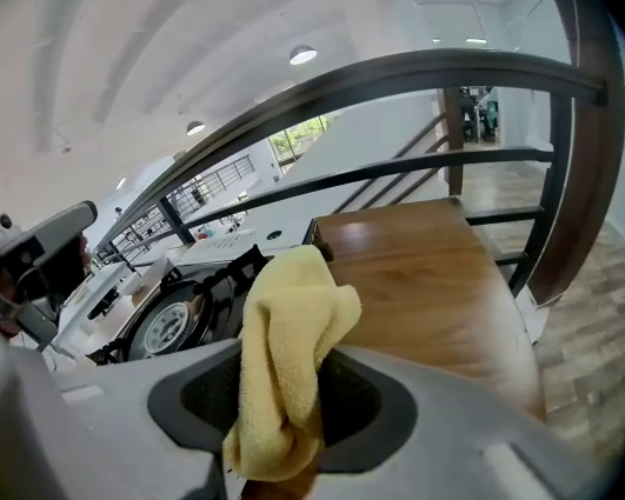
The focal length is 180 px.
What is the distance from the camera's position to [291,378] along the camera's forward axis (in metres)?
0.062

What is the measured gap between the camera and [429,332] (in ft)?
0.508

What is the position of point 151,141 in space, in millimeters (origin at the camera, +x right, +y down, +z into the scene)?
(-4394, -3141, 3332)

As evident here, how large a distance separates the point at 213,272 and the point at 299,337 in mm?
189

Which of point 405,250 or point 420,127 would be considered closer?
point 405,250

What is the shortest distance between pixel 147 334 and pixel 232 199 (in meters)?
6.940

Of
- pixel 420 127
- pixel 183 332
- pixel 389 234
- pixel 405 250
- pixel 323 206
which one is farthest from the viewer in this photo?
pixel 323 206

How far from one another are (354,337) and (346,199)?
74.92 inches

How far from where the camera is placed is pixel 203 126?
131.04 inches

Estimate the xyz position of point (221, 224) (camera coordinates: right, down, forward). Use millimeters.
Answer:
(-3532, -1043, 6387)

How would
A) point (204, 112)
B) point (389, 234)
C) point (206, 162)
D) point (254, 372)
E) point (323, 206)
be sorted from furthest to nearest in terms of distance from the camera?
point (204, 112), point (323, 206), point (206, 162), point (389, 234), point (254, 372)

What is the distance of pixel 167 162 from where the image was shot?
4430 millimetres

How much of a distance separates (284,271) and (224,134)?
472 millimetres

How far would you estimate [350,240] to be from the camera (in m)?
0.308

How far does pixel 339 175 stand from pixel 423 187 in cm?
169.0

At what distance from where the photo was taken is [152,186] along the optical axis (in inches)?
21.28

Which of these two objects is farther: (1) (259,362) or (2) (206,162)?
(2) (206,162)

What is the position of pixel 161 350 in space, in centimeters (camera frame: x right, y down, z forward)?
(-14.3, 9.9, 12.2)

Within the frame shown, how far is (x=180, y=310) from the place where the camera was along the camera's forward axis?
16.5 centimetres

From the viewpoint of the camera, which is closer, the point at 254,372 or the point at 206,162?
the point at 254,372

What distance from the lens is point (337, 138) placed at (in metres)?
1.618

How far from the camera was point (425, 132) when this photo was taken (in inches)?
53.09

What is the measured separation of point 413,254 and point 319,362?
0.224 m
